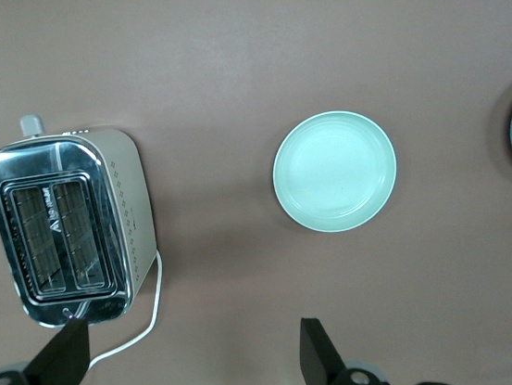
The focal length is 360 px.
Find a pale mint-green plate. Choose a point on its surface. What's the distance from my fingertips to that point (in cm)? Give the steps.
Where the fingertips would meet: at (196, 325), depth ≈ 16.4 cm
Pale mint-green plate: at (336, 161), depth ≈ 59.2 cm
Forward = object depth − fingertip depth = 59.2 − 16.4 = 42.8 cm
Right of the fingertips ≈ 20.5 cm
Down from the fingertips ≈ -10.8 cm
Distance = √(forward² + right² + down²) = √(42.8² + 20.5² + (-10.8)²) = 48.7 cm
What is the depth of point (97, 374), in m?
0.701
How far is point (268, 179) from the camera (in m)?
0.608
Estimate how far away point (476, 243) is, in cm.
62.2
